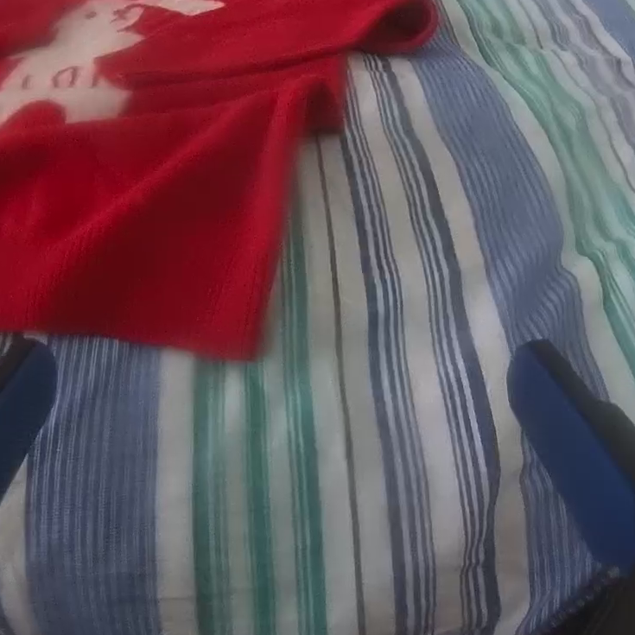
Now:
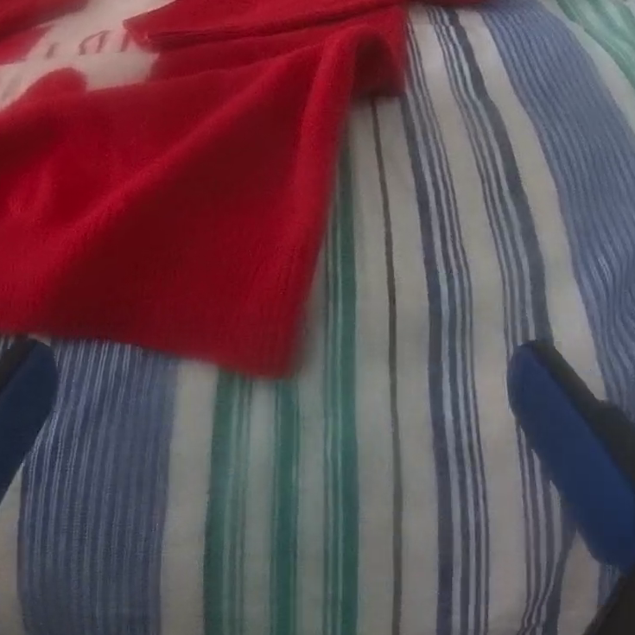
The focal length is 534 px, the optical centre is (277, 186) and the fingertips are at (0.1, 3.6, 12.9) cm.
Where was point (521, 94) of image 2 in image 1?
[443, 133]
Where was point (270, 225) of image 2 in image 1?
[236, 241]
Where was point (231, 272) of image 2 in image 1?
[204, 279]
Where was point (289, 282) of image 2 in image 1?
[254, 289]
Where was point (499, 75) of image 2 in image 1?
[425, 116]
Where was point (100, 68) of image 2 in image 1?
[77, 102]
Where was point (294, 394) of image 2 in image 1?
[259, 376]
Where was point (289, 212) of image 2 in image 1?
[251, 233]
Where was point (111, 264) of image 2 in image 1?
[99, 273]
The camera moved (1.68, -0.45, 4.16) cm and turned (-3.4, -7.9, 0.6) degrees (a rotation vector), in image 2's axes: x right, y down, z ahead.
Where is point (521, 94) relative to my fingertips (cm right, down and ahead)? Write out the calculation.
Match in image 1: (443, 133)
Lens distortion: too large to triangulate
Depth ≈ 24.2 cm
Right of the camera ≈ 12.1 cm
Down from the camera ≈ -4.6 cm
Offset = (right, down, depth) − fingertips = (12.1, -4.6, 24.2) − (0.1, 3.6, 12.9) = (12.0, -8.2, 11.3) cm
Between the fingers? no
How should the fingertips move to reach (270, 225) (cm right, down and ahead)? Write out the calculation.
Match in image 1: (236, 241)
Lens distortion: small
Corrected for the turn = (236, 241) rotated by (3.4, 7.9, -0.6) degrees = (310, 209)
Shift in x = 310 − 270 = 40 px
Pixels from centre = 310 − 277 = 33 px
Depth = (focal length × move right − pixels from centre × move ahead) / shift = (534 × 1.68 − 33 × 4.16) / 40 = (897.12 − 137.28) / 40 = 759.84 / 40 = 19.0 cm
Right of the camera = (x − centre x) × depth / focal length = (270 − 277) × 19.0 / 534 = -0.2 cm
Down from the camera = (y − centre y) × depth / focal length = (225 − 186) × 19.0 / 534 = 1.4 cm
Offset = (right, down, depth) − fingertips = (-0.2, 1.4, 19.0) − (0.1, 3.6, 12.9) = (-0.3, -2.2, 6.1) cm
Between the fingers? no
